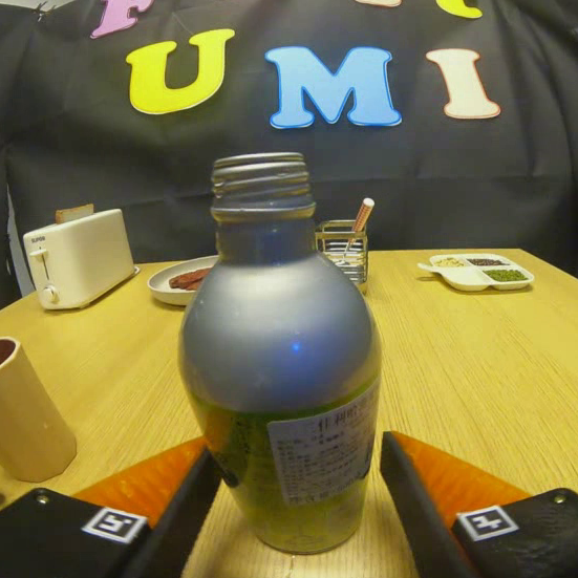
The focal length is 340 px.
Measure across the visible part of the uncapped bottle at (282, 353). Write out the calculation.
Physical span: about 5.7 cm
Endpoints: (179, 353), (379, 353)
Apparent span = 379 - 179 = 200 px
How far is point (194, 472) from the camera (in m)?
0.108
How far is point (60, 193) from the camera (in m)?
0.785
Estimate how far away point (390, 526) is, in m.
0.147
